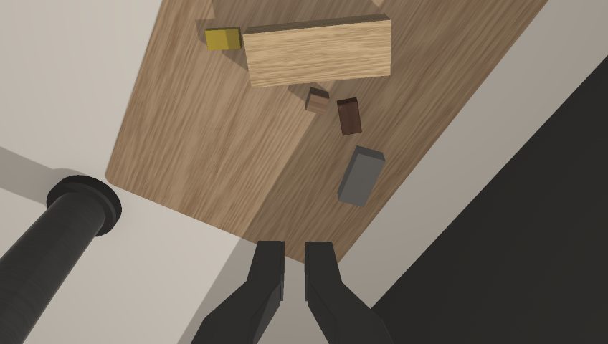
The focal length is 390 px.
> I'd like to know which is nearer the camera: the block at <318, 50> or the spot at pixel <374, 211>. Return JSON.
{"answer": "block at <318, 50>"}
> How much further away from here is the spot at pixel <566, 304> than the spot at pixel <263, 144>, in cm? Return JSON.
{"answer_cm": 10.1}
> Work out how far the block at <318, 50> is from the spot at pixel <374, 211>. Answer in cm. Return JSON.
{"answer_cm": 24.4}
